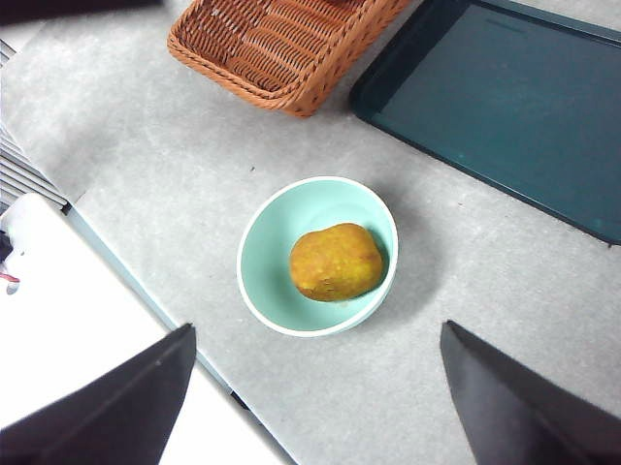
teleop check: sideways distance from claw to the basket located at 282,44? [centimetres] My estimate is 3.7 cm to the left.
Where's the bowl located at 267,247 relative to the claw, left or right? It's left for the bowl located at 267,247.
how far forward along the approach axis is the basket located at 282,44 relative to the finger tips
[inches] 15.7 in from the fingertips.
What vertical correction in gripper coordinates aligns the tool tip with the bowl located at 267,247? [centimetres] The gripper should go 6.6 cm down.
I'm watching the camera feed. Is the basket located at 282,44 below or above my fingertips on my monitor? The basket located at 282,44 appears above the fingertips in the image.
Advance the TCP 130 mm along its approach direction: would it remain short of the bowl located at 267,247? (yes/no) yes
